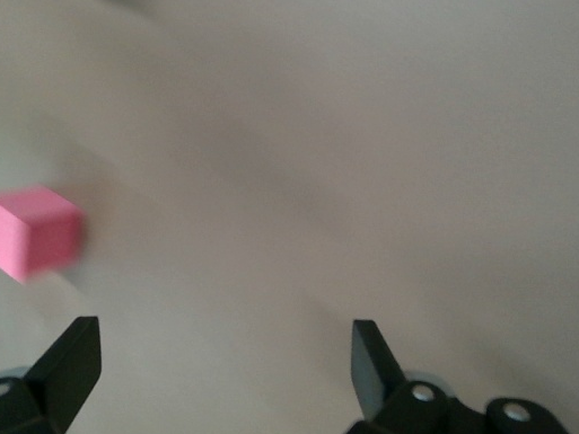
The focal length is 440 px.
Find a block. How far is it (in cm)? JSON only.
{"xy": [32, 226], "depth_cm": 37.6}
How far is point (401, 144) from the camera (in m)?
0.260
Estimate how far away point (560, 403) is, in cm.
23.7
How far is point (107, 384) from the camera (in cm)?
43.8
